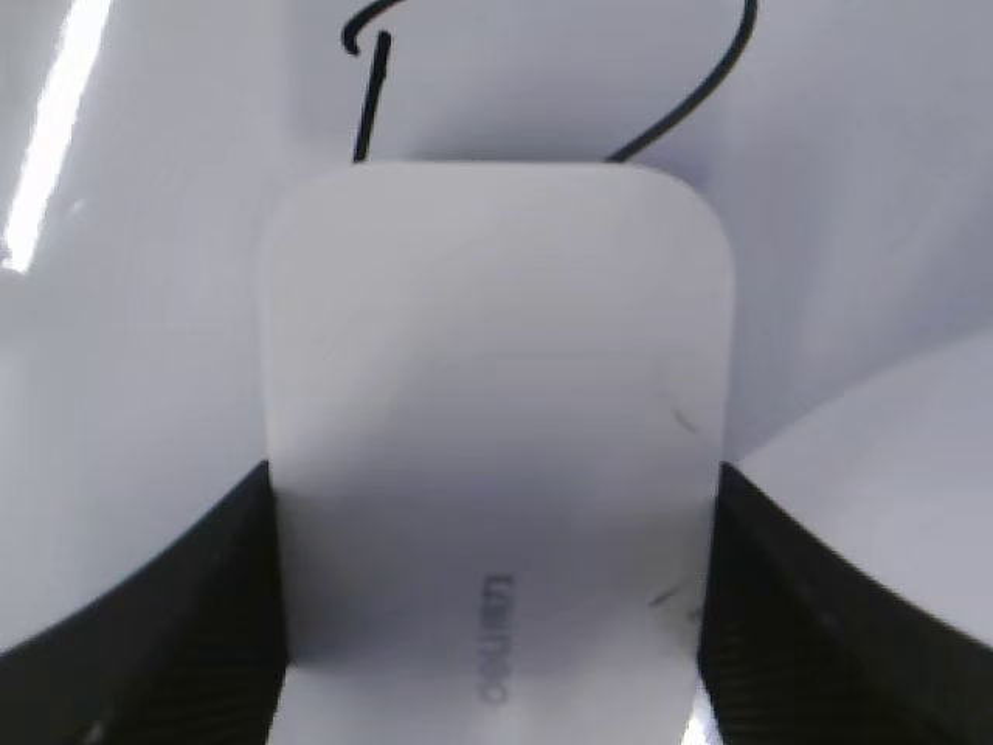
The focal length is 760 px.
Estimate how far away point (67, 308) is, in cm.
14.1
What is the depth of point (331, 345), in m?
0.100
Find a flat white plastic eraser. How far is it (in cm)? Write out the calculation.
Pixel: (494, 450)
Endpoints: (269, 453), (720, 453)
Size in pixels = 720 - 269 = 451 px
Actual size: about 6.2 cm
Distance = focal length * actual size / size in pixels = 760 * 6.2 / 451 = 10.4 cm
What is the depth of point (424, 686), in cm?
11.4
